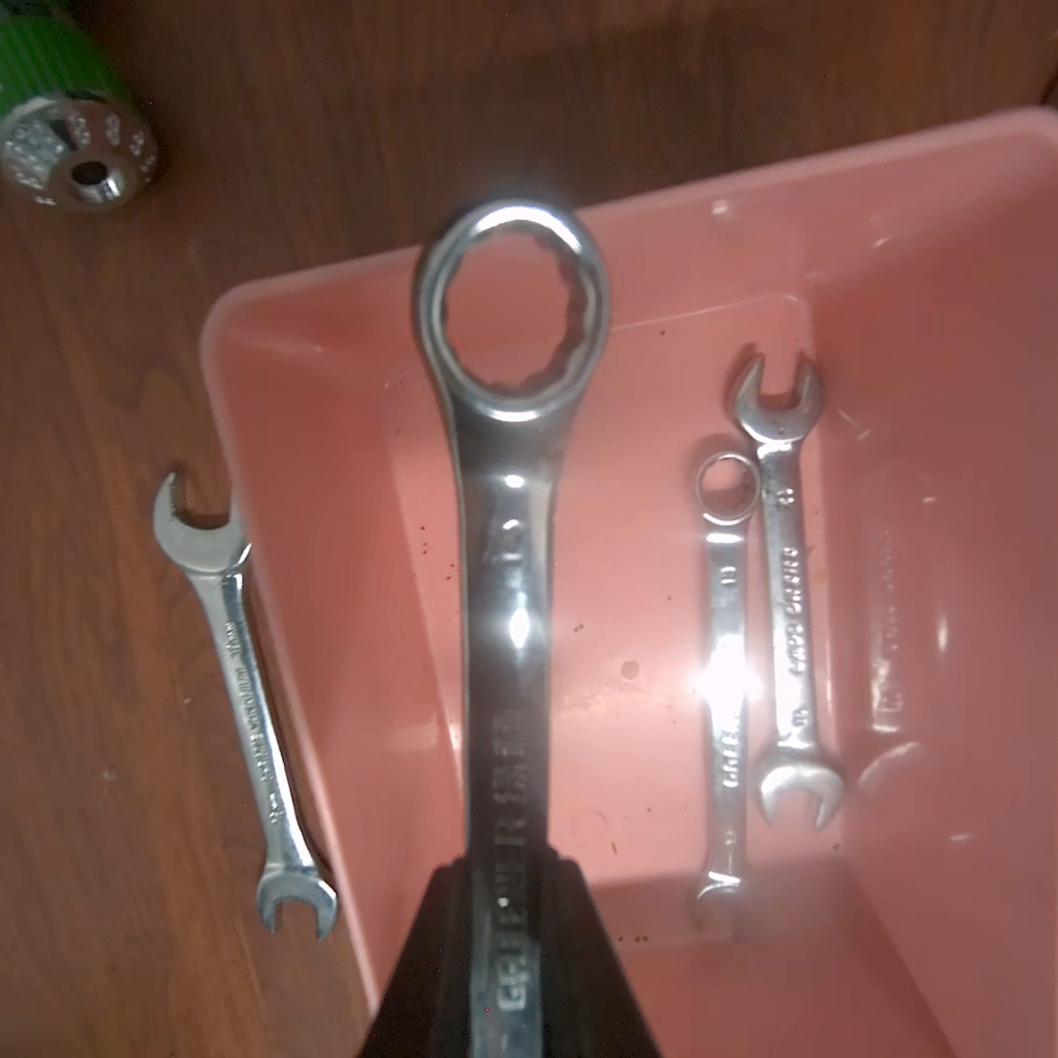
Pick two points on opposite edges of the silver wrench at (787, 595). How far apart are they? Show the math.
Physical span ≈ 12.5 cm
Opposite edges: (778, 409), (798, 788)
Span in the image = sqrt((798 - 778)^2 + (788 - 409)^2) = 380 px
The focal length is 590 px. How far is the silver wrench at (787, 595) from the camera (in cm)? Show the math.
Depth = focal length * physical span / span in the image = 590 * 12.5 / 380 = 19.4 cm
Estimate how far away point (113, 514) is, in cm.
21.1
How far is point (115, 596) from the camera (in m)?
0.217
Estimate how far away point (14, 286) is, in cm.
19.6
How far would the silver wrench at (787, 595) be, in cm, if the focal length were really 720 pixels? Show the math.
Depth = focal length * physical span / span in the image = 720 * 12.5 / 380 = 23.7 cm
